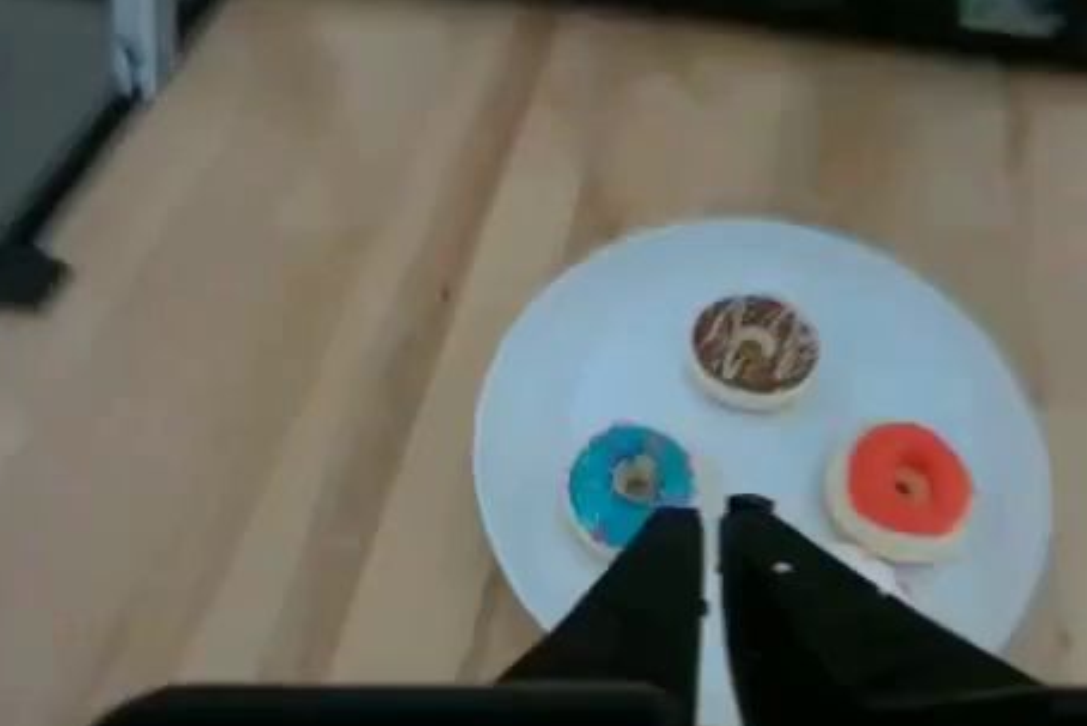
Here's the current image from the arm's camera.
Operator: To crop the tiny brown donut at (752, 331) out of the photo while keeping the tiny blue donut at (630, 473), which edge should you trim from: top or bottom? Return JSON.
Robot: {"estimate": "top"}
Operator: Would the NumPy slice img[:, :img.shape[1] // 2] include the tiny brown donut at (752, 331)? Return JSON.
Robot: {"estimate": "no"}
